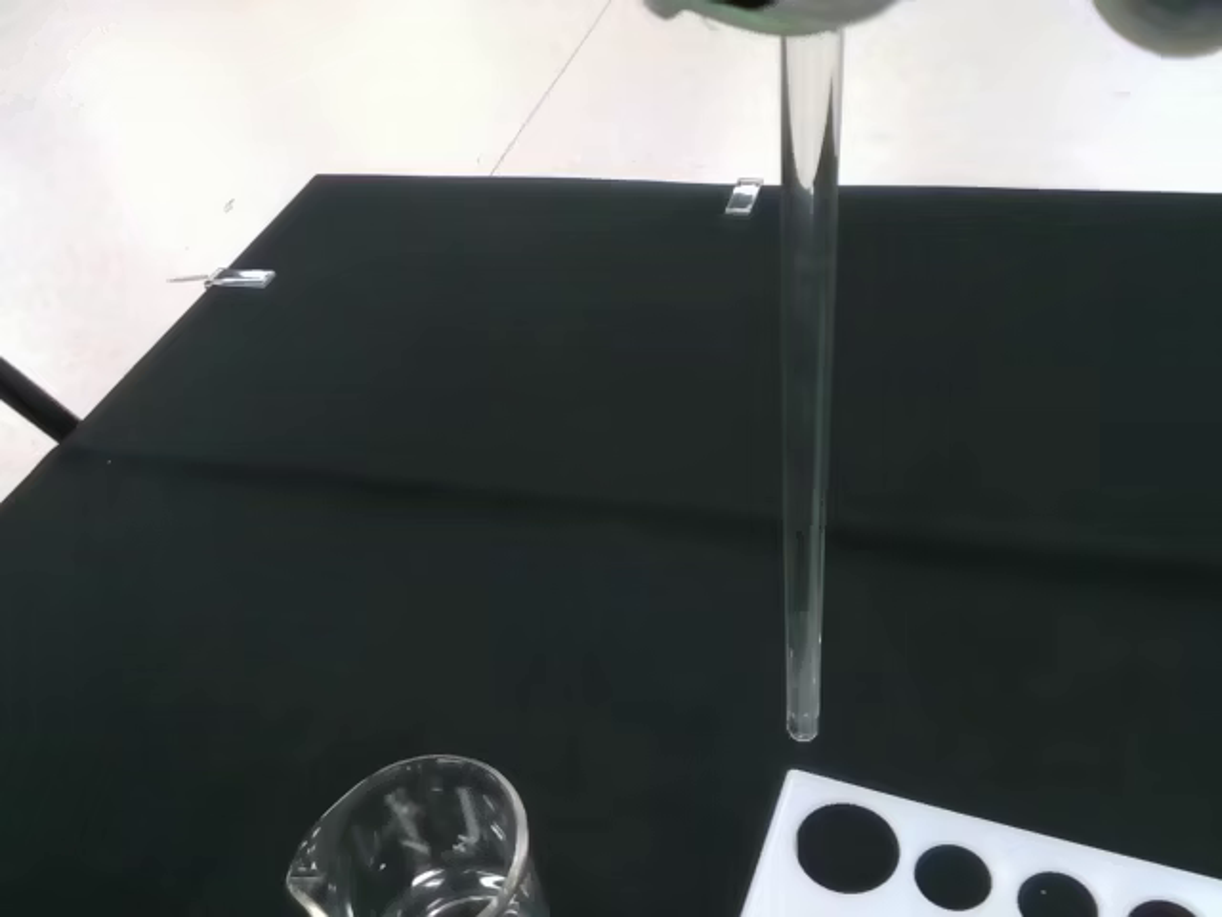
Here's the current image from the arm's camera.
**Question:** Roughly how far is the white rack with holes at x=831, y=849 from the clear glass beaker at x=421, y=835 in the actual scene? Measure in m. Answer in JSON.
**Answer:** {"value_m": 0.137}

